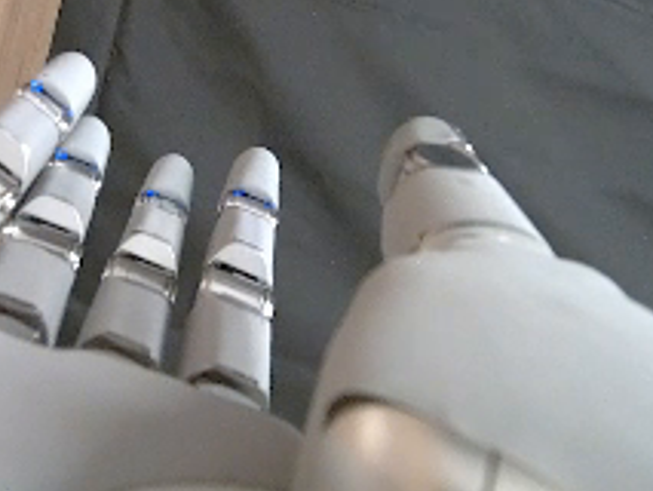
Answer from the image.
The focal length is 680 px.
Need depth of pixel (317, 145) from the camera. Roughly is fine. Approximately 59 centimeters.
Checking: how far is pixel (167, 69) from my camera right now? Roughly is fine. Approximately 55 centimeters.
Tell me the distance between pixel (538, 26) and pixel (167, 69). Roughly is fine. Approximately 35 centimeters.
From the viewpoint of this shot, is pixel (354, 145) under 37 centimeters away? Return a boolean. False
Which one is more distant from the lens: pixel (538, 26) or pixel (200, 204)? Pixel (538, 26).
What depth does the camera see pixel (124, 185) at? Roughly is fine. Approximately 53 centimeters.
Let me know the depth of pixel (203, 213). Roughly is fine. Approximately 55 centimeters.
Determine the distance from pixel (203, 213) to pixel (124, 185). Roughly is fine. Approximately 7 centimeters.
